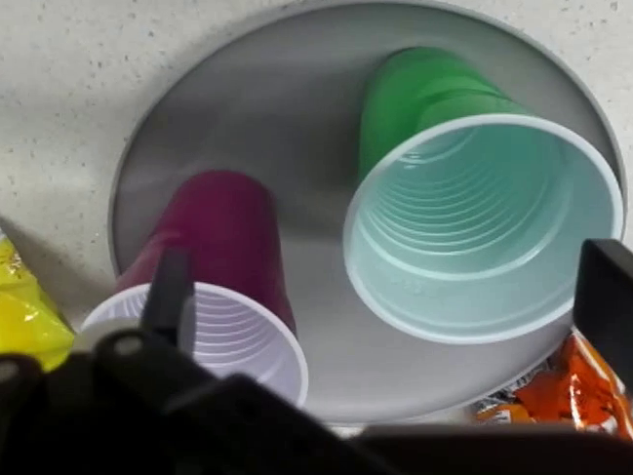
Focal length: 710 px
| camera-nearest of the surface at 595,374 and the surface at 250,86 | surface at 250,86 |
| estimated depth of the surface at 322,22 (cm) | 32.2 |
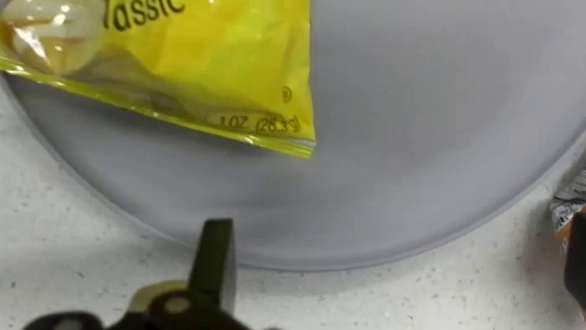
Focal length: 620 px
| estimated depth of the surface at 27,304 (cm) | 28.3 |
